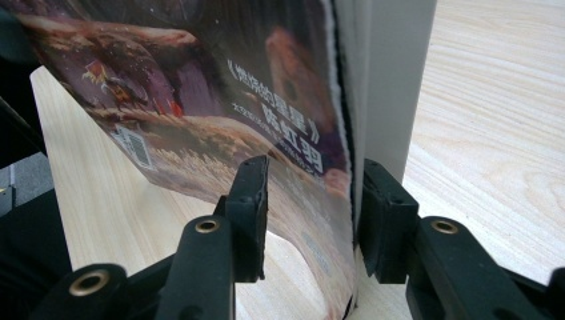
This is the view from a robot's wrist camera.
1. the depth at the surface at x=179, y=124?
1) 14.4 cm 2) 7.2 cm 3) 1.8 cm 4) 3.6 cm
1
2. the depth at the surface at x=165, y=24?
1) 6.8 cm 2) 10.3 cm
2
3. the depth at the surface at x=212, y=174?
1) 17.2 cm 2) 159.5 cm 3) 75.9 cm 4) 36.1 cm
1
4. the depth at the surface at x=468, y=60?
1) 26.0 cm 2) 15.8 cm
1
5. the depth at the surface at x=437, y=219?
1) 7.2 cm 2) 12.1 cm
1
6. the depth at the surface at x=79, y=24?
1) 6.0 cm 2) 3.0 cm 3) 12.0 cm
3
